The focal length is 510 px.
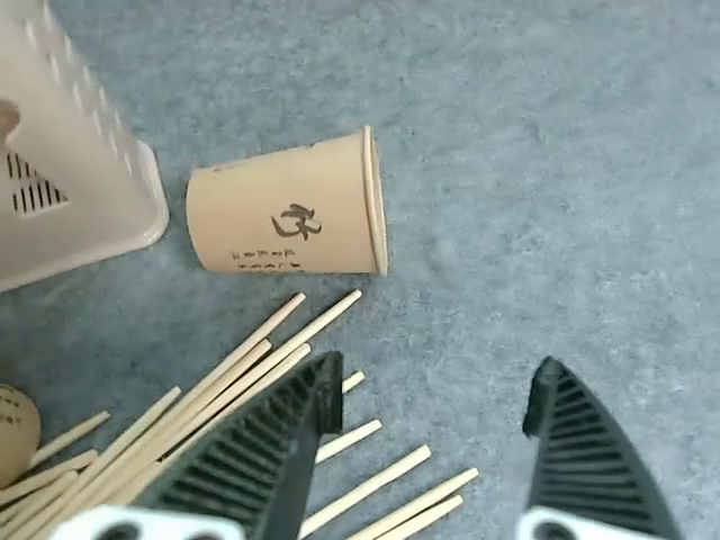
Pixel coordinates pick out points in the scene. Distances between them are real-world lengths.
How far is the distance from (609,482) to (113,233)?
25.4 cm

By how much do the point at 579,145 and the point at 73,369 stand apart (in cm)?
30.7

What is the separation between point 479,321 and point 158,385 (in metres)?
0.167

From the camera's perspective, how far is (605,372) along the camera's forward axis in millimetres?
260

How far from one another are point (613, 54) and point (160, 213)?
0.300 meters

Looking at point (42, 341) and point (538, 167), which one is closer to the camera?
point (42, 341)

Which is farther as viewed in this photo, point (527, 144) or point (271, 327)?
point (527, 144)

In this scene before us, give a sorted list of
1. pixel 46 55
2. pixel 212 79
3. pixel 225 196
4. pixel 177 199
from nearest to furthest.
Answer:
1. pixel 46 55
2. pixel 225 196
3. pixel 177 199
4. pixel 212 79

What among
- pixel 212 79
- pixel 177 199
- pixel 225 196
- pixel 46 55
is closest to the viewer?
pixel 46 55

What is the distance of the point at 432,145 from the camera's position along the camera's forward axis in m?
0.305

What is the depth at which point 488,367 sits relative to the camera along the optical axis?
26.0 centimetres

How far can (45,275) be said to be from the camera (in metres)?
0.270

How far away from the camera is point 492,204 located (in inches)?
11.51

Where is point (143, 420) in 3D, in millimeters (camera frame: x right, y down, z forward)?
(-107, 70, 238)

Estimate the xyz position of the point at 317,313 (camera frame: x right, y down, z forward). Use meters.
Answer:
(-0.029, 0.022, 0.267)

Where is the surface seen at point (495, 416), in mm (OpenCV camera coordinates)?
(61, 72, 252)

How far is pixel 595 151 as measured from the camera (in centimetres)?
30.7

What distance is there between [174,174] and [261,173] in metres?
0.095

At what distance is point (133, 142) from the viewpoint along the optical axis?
10.72 inches

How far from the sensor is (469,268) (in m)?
0.278

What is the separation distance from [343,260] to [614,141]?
0.634 feet

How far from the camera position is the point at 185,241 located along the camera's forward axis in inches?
11.01

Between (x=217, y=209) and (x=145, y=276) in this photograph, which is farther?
(x=145, y=276)
